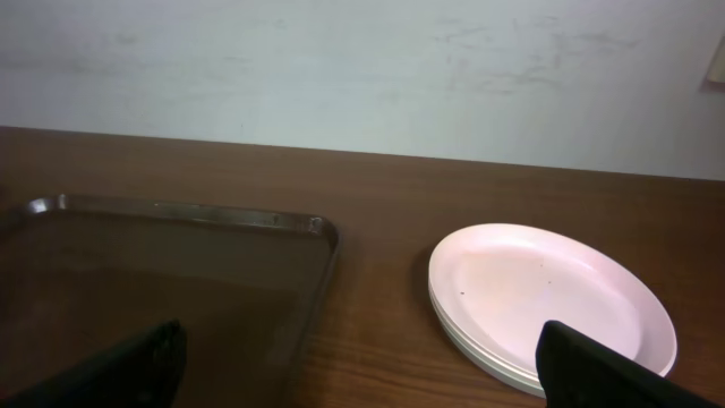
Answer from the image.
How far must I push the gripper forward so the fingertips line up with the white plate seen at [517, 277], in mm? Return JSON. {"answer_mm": 217}
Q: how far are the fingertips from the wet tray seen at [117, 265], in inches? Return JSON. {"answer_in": 15}
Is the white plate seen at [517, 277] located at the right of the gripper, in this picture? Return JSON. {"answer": true}
